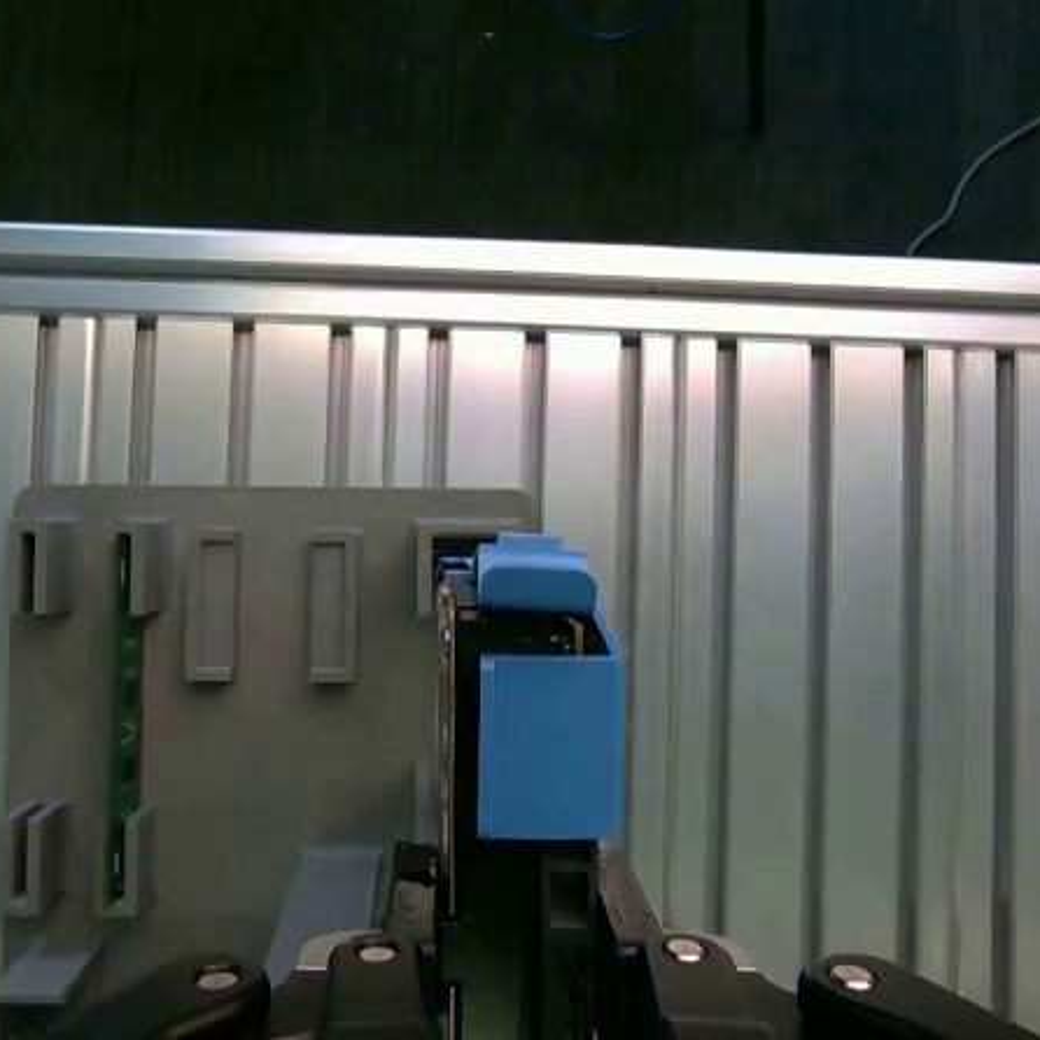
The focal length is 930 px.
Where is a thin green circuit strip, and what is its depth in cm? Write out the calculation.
Position in the image: (122, 793)
Opposite edges: (121, 896), (130, 593)
Span in pixels = √((130 − 121)² + (896 − 593)²) = 303 px
Actual span ≈ 11.2 cm
Distance = focal length × actual span / span in pixels = 930 × 11.2 / 303 = 34.4 cm
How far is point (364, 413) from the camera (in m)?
0.38
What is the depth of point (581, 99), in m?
1.21
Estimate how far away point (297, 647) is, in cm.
35.7
